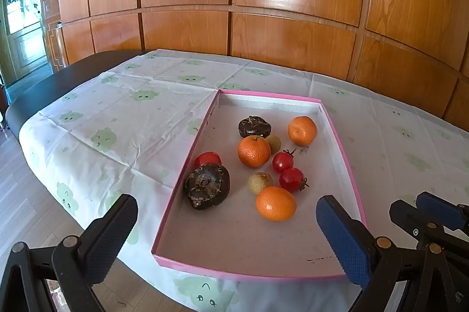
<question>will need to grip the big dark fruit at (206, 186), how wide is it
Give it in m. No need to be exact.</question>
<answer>I'd estimate 0.05 m.</answer>
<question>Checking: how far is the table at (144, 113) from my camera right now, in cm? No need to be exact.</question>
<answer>The depth is 37 cm.</answer>
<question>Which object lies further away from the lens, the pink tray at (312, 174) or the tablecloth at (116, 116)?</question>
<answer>The tablecloth.</answer>
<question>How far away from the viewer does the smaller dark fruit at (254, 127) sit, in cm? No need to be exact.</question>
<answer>Its depth is about 29 cm.</answer>
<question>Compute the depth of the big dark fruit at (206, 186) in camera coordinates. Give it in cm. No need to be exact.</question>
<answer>20 cm, roughly.</answer>
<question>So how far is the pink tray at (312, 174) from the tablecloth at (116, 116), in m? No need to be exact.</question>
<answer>Best guess: 0.34 m.</answer>
